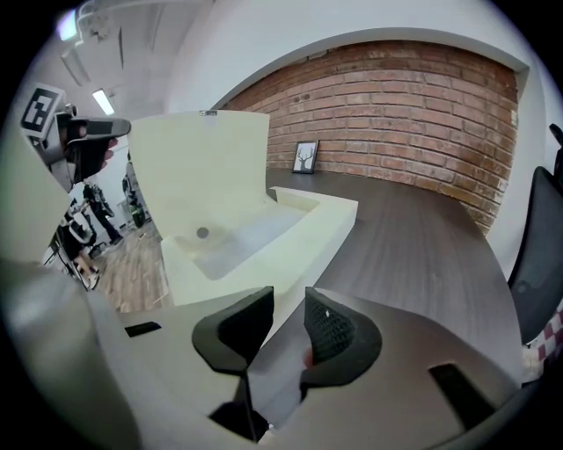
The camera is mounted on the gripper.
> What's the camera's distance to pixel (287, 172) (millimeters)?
Approximately 801 millimetres.
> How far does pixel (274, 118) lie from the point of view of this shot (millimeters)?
Looks like 754 millimetres.
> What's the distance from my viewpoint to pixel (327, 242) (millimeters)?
Looks like 167 millimetres.
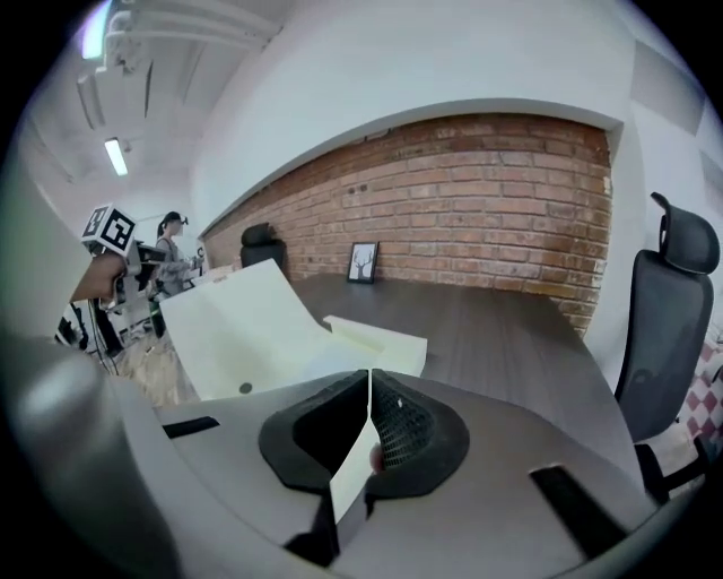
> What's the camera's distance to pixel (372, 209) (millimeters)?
Approximately 754 millimetres.
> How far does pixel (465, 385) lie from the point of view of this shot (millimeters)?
Looks like 246 millimetres.
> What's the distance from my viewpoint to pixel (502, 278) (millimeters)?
Looks like 564 millimetres.
